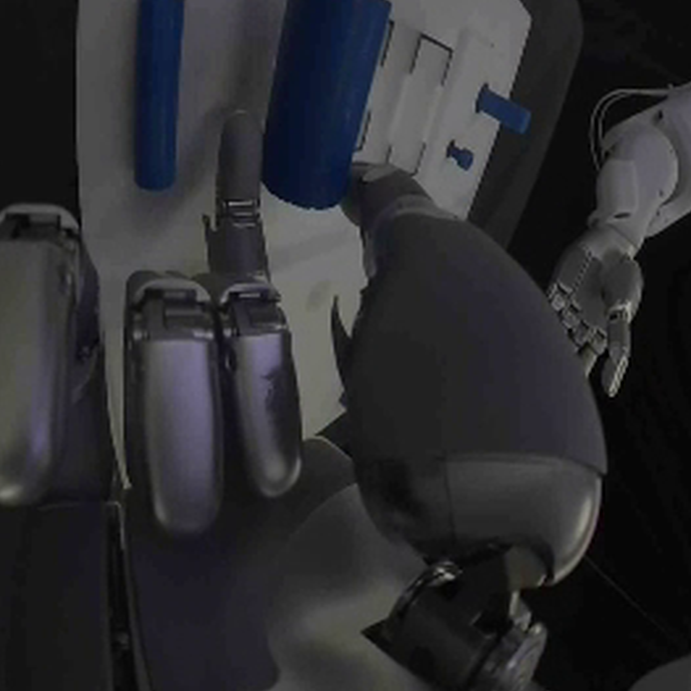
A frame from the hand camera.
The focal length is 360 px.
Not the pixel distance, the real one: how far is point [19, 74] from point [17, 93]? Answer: 0.5 centimeters
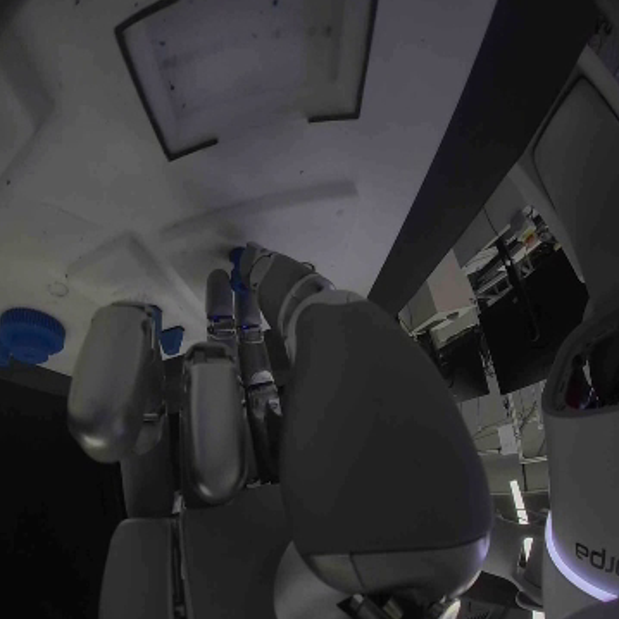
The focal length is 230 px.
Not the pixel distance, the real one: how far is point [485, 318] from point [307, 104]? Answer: 122.0 centimeters
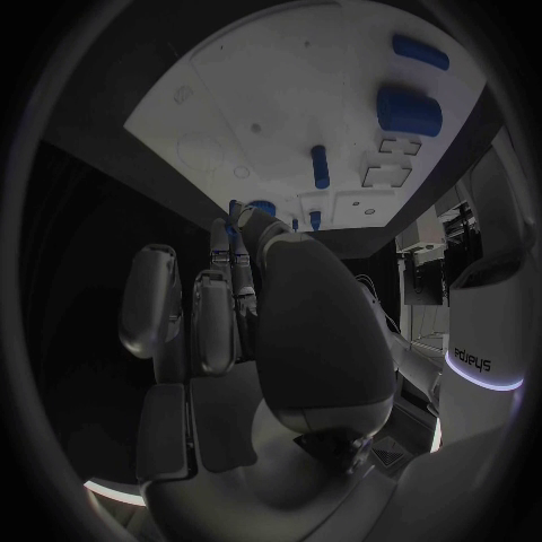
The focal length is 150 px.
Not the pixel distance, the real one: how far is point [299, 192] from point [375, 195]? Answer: 13.9 centimeters
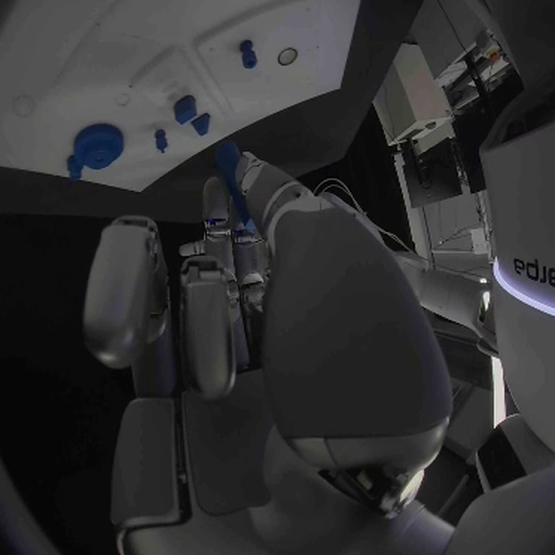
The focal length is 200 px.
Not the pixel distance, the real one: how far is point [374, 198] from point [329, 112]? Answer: 114.0 centimeters
